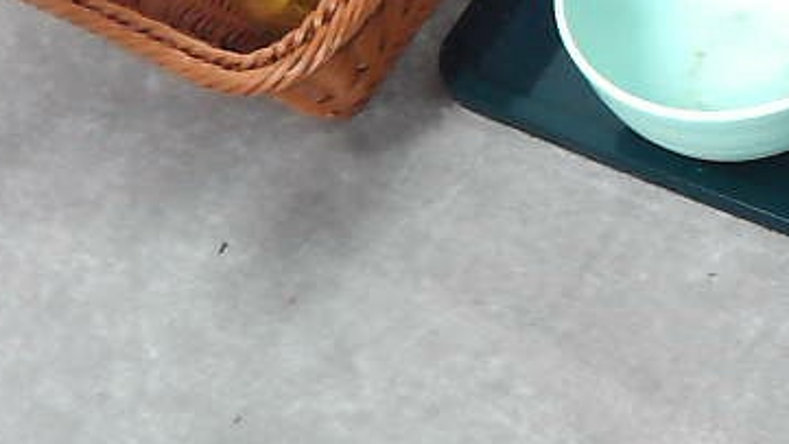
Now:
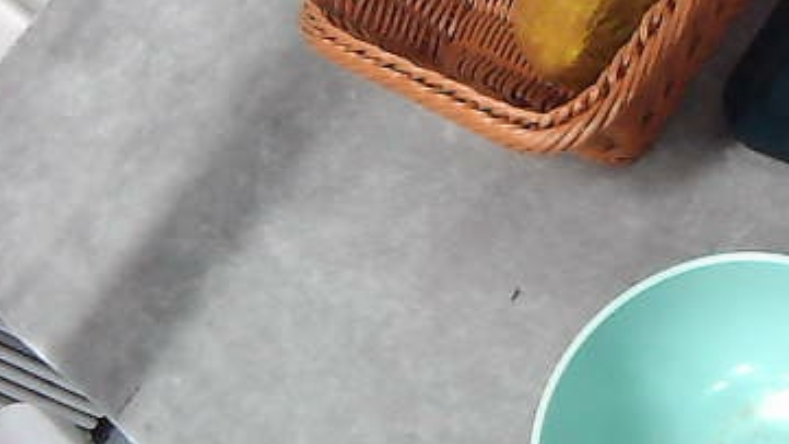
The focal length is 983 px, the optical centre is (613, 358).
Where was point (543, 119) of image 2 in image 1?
[245, 59]
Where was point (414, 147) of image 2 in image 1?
[113, 95]
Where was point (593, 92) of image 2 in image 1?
[298, 35]
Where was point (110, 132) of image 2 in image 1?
out of view
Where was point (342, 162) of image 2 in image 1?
[30, 109]
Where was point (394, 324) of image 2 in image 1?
[87, 279]
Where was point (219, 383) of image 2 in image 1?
out of view
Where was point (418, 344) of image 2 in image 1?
[114, 299]
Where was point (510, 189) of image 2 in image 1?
[219, 140]
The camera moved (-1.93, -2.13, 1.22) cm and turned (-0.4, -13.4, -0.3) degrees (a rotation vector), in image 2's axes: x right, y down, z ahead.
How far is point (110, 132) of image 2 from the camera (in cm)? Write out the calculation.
Match in image 1: out of view, so can't triangulate
Estimated depth ≈ 58.6 cm
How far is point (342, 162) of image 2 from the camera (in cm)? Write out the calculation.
Match in image 1: (30, 109)
Lens distortion: small
With the camera's turn undone = (30, 109) rotated by (0.4, 13.4, 0.3) degrees = (308, 125)
Disparity in y = 125 - 162 = -37 px
Pixels from centre = 125 - 358 = -233 px
Depth = (focal length · move down - pixels from centre · move ahead) / disparity = (983 · (-2.13) - (-233) · 1.22) / (-37) = (-2093.79 - (-284.26)) / (-37) = -1809.53 / (-37) = 48.9 cm
